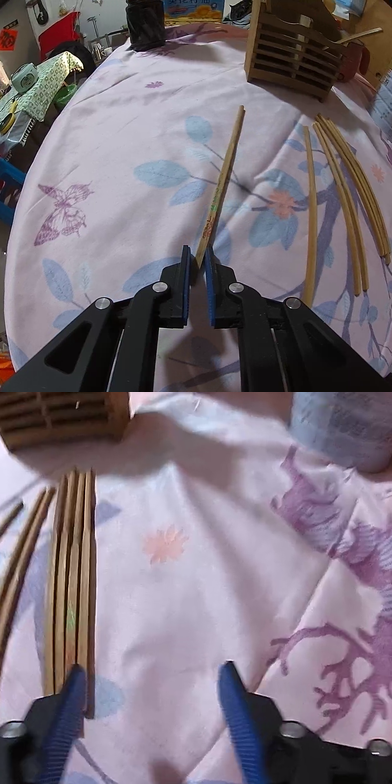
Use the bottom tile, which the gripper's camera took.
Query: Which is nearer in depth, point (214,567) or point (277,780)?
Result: Point (277,780).
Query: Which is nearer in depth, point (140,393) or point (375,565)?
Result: Point (375,565).
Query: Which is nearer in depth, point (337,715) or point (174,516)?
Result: Point (337,715).
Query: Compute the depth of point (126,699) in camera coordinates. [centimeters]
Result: 15.7 cm.
